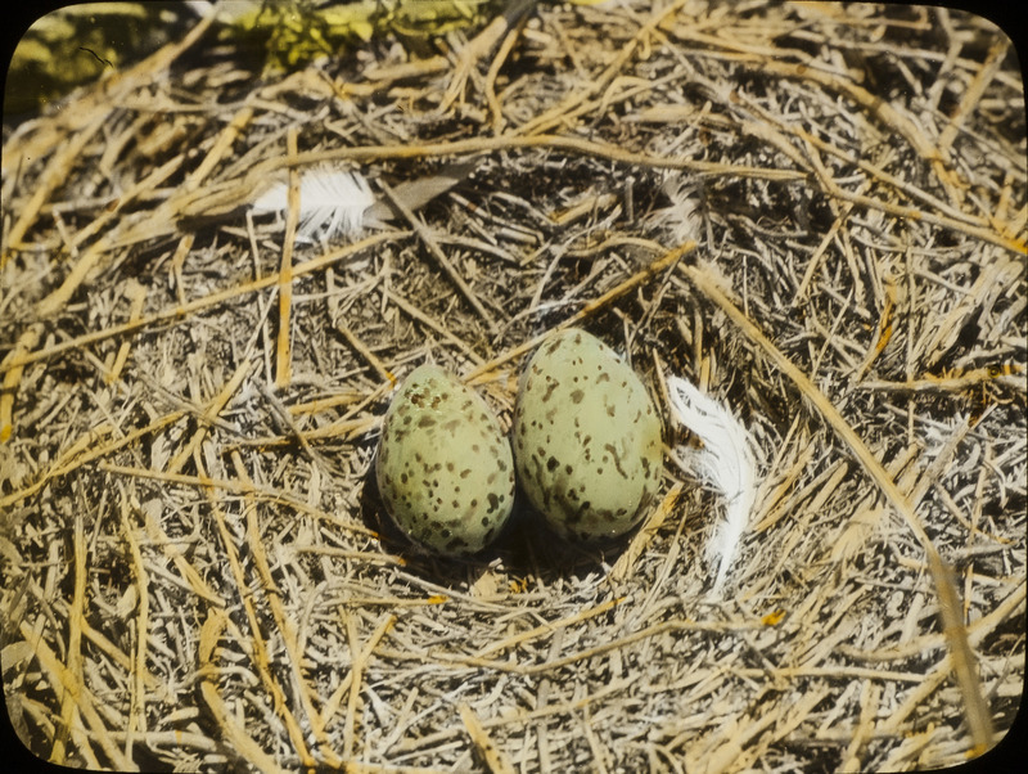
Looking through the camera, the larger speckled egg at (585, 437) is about 38 centimeters away.
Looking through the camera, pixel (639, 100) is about 41 centimeters away.
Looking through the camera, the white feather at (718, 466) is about 41 centimeters away.
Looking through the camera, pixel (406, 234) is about 42 centimeters away.
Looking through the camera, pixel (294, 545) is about 40 centimeters away.
